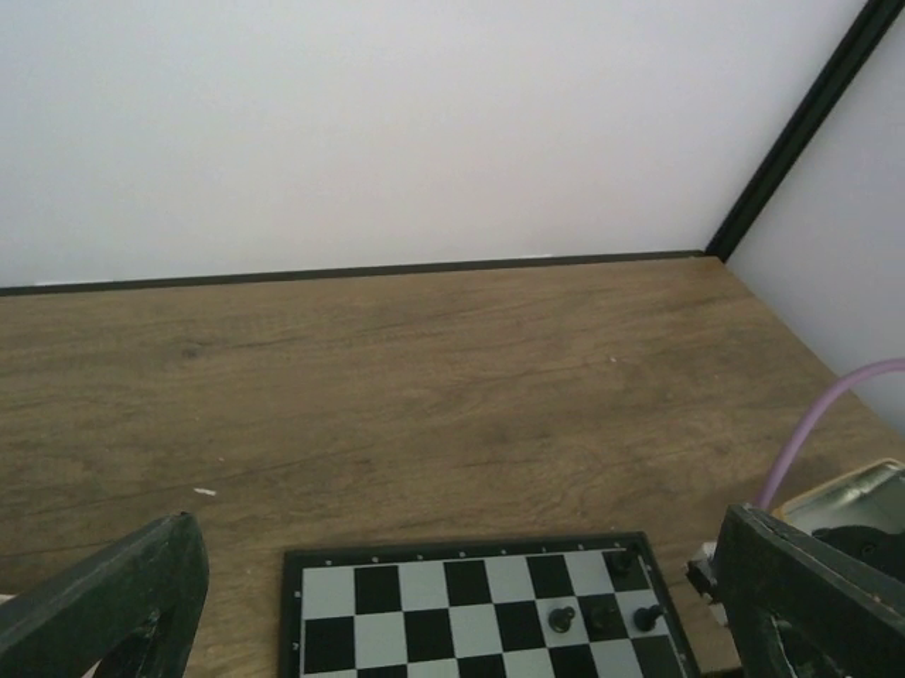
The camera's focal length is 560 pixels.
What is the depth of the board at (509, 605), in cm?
40.2
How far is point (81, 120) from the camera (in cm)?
44.9
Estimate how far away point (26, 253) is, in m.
0.51
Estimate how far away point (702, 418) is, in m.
0.58
